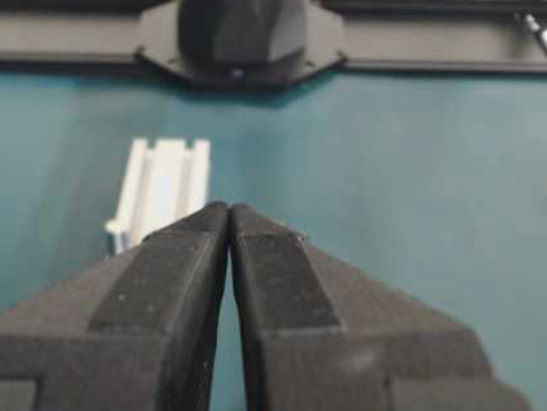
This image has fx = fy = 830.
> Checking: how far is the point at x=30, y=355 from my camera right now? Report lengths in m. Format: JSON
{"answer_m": 0.091}
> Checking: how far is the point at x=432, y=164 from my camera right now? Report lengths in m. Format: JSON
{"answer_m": 0.646}
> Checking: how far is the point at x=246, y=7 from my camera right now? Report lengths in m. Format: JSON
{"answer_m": 0.688}
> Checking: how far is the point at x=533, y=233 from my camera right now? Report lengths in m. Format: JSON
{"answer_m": 0.573}
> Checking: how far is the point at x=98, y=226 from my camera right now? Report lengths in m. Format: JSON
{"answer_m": 0.561}
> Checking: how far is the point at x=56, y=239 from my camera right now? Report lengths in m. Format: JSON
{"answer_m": 0.547}
